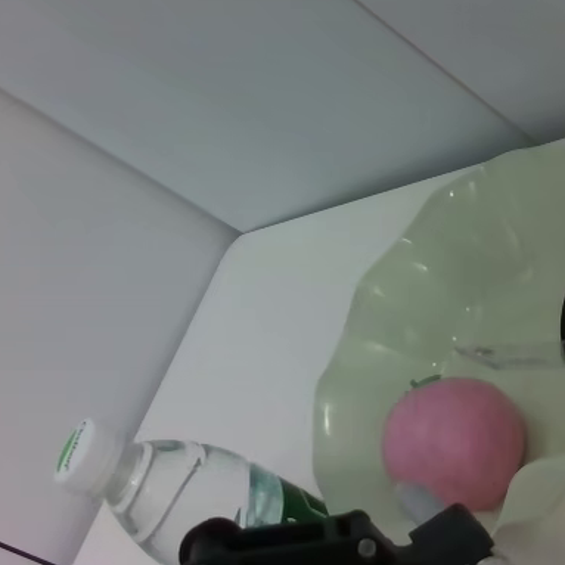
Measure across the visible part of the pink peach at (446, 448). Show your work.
Actual size ≈ 6.7 cm
Opposite edges: (382, 457), (526, 437)
Apparent size = √((526 − 382)² + (457 − 437)²) = 145 px
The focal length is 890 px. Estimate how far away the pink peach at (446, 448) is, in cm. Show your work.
Distance from the camera = focal length × actual size ÷ apparent size = 890 × 6.7 ÷ 145 = 41.1 cm
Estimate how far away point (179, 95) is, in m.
0.713
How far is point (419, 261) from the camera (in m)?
0.510
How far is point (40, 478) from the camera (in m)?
0.821
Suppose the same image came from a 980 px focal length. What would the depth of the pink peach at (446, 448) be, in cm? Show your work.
Distance from the camera = focal length × actual size ÷ apparent size = 980 × 6.7 ÷ 145 = 45.3 cm
